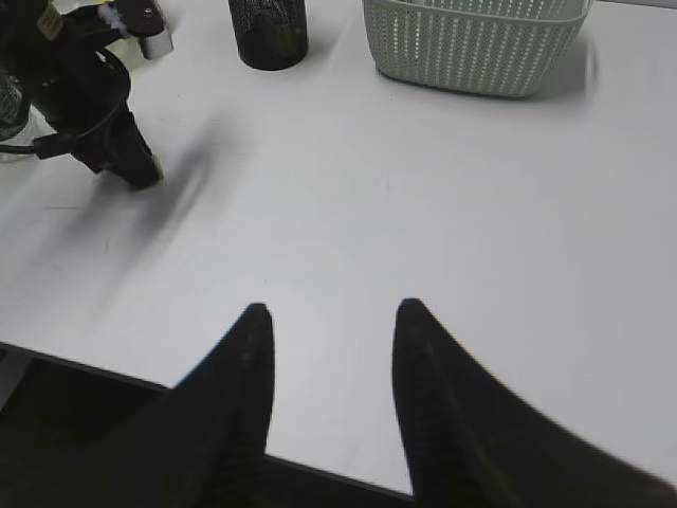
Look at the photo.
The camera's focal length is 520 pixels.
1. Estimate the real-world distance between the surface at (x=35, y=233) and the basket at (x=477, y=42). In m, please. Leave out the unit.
0.398
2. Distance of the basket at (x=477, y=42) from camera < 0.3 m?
no
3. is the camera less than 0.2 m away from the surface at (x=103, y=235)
no
